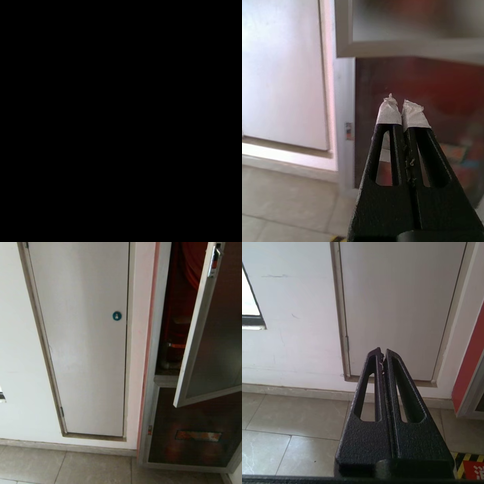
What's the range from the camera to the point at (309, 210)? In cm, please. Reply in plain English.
Close to 132 cm.
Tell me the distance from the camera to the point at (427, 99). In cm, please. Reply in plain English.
Looks like 80 cm.
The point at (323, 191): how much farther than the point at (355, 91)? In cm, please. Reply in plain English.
The gap is 56 cm.
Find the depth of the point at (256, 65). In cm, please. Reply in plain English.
It's about 115 cm away.
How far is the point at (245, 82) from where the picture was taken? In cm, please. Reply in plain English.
Approximately 122 cm.
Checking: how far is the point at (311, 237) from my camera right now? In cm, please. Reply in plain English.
Looks like 121 cm.
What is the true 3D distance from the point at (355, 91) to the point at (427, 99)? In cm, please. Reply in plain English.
It comes to 24 cm.
